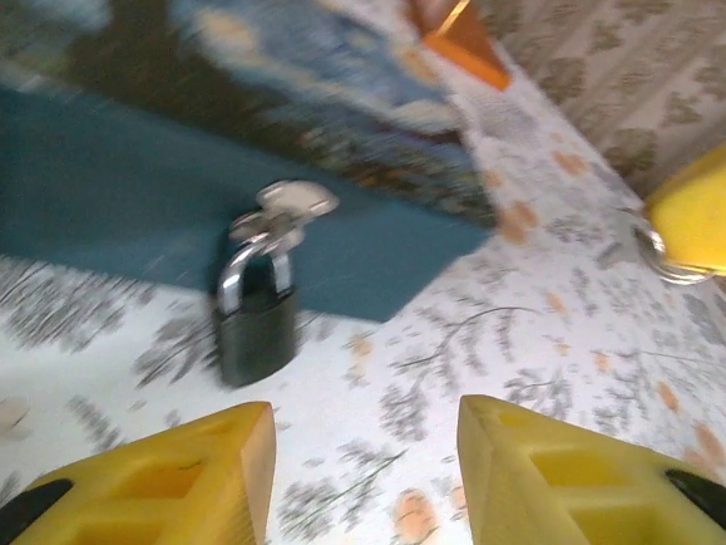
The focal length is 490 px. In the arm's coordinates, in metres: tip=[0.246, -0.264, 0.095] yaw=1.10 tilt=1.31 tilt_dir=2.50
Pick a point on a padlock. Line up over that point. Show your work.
Padlock: pixel (256, 325)
Where the gripper would land: (220, 535)
Offset right in the picture: about -0.009 m (measured parallel to the ground, though from here the point appears right of the landing spot)
Offset up in the picture: about 0.054 m
Picture right, in the arm's axes = (cos(yaw), sin(yaw)) = (cos(1.10), sin(1.10)) = (0.454, 0.891)
Picture up, in the arm's axes = (-sin(yaw), cos(yaw)) = (-0.891, 0.454)
Move = offset right * picture right + offset up * picture up = -0.009 * (0.454, 0.891) + 0.054 * (-0.891, 0.454) = (-0.052, 0.016) m
Goal = tip + move = (0.246, -0.264) + (-0.052, 0.016) = (0.194, -0.248) m
Length of the move = sqrt((-0.052)^2 + 0.016^2) = 0.054 m
Lined up to begin with (within 0.02 m)? 0.054 >= 0.02, so no
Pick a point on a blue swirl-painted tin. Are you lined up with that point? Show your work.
Blue swirl-painted tin: pixel (115, 206)
Where the gripper would land: (220, 535)
Offset right in the picture: about -0.062 m
Offset up in the picture: about 0.067 m
Picture right, in the arm's axes = (cos(yaw), sin(yaw)) = (cos(1.10), sin(1.10)) = (0.454, 0.891)
Picture up, in the arm's axes = (-sin(yaw), cos(yaw)) = (-0.891, 0.454)
Move = offset right * picture right + offset up * picture up = -0.062 * (0.454, 0.891) + 0.067 * (-0.891, 0.454) = (-0.088, -0.025) m
Goal = tip + move = (0.246, -0.264) + (-0.088, -0.025) = (0.158, -0.289) m
Length of the move = sqrt((-0.088)^2 + (-0.025)^2) = 0.091 m
Lined up (within 0.02 m)? 0.091 >= 0.02, so no
